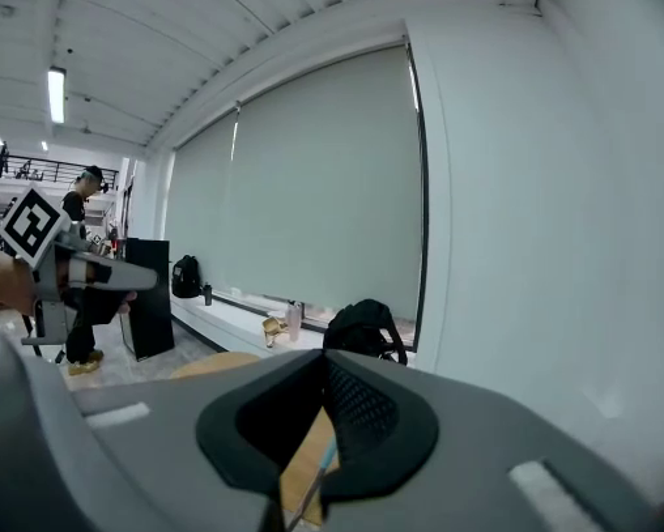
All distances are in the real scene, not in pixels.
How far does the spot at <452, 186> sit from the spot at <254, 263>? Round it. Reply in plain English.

I get 149 cm.

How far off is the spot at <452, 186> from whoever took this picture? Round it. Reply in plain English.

Looks like 76 cm.

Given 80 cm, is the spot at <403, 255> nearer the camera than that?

no

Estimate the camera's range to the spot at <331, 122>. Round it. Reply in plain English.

Close to 121 cm.

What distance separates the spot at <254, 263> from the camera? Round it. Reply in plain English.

Approximately 160 cm.

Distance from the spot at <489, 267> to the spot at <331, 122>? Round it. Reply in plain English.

They're about 133 cm apart.

